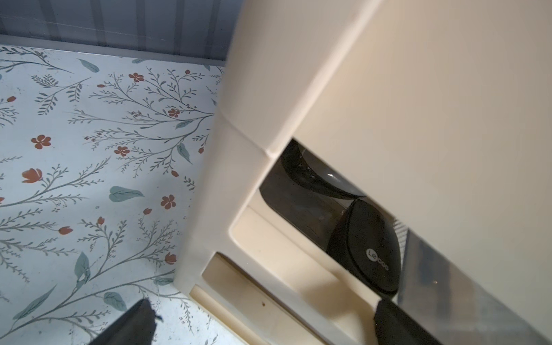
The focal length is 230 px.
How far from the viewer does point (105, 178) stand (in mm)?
238

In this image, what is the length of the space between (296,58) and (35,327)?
10.09 inches

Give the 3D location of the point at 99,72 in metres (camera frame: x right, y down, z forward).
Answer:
(-0.242, -0.127, 0.304)

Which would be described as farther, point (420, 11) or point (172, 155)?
point (172, 155)

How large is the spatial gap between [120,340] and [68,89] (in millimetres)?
326

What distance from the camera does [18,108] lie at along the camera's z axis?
236mm

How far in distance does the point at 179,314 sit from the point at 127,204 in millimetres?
118

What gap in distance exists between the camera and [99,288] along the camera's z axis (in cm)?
18.9

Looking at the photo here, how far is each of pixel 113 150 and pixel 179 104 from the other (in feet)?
0.375

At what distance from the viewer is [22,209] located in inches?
7.63

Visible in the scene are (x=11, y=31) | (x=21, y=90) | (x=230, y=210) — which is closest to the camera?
(x=230, y=210)

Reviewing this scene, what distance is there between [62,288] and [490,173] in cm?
27.5

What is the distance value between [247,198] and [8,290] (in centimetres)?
23.1

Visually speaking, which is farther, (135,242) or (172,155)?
(172,155)

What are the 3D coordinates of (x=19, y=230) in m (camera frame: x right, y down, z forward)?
(-0.224, 0.048, 0.185)

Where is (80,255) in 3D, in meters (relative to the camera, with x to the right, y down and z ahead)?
(-0.177, 0.070, 0.195)

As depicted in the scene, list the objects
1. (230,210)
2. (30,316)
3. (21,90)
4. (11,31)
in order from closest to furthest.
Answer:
(230,210), (30,316), (21,90), (11,31)

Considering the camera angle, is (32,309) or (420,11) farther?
(32,309)

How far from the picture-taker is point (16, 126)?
0.741 ft

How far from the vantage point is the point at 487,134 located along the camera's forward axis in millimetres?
50

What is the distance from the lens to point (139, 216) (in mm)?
233

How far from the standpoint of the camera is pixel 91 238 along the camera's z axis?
0.673 feet

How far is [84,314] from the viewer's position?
0.177 m
